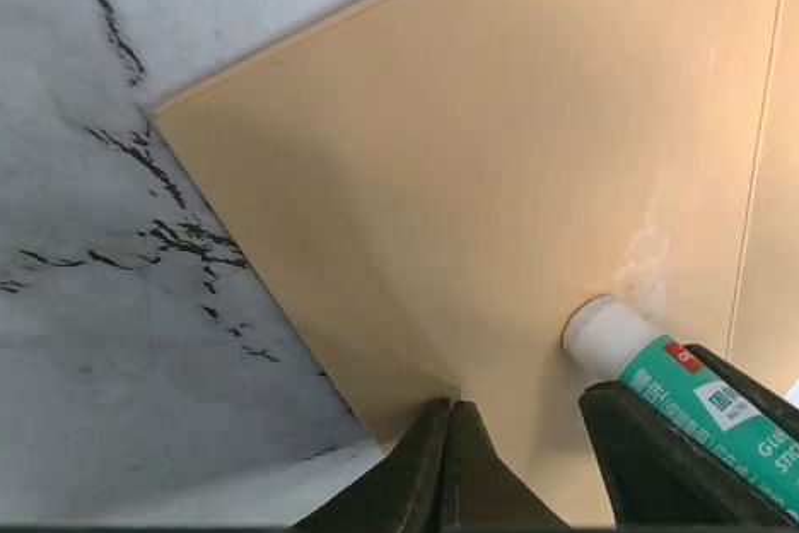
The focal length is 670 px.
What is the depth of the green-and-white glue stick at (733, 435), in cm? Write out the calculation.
Actual size ≈ 1.3 cm
Edges: (716, 457), (754, 408)
Size in pixels = √((754 − 716)² + (457 − 408)²) = 62 px
Depth = focal length × actual size / size in pixels = 670 × 1.3 / 62 = 14.0 cm
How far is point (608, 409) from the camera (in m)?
0.15
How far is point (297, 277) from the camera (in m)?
0.11
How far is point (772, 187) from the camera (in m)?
0.17
